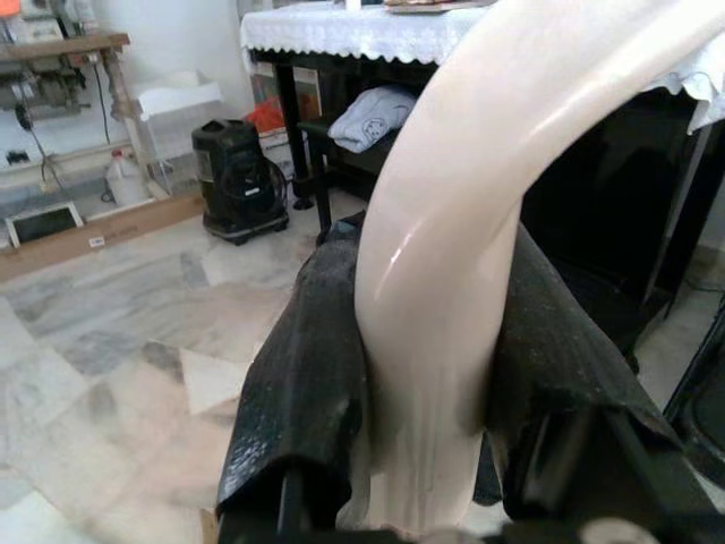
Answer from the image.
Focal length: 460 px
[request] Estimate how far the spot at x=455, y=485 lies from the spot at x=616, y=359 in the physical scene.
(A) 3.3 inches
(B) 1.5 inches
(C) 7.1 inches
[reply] B
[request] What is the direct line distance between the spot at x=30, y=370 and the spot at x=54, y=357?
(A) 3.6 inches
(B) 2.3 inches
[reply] B
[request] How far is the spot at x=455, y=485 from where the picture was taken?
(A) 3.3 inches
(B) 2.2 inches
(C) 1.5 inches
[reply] A
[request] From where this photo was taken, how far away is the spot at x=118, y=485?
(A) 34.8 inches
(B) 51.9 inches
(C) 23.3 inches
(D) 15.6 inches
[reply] A
